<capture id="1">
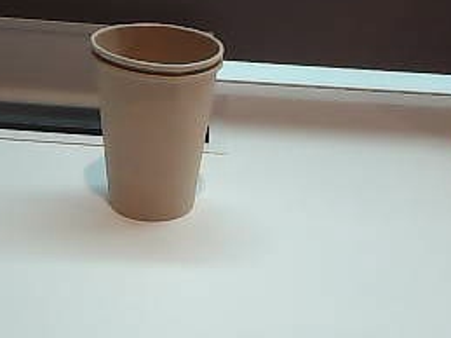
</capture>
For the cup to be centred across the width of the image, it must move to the right.
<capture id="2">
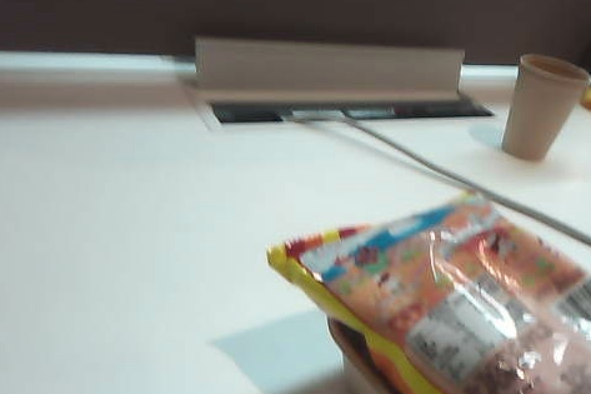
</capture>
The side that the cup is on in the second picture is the right.
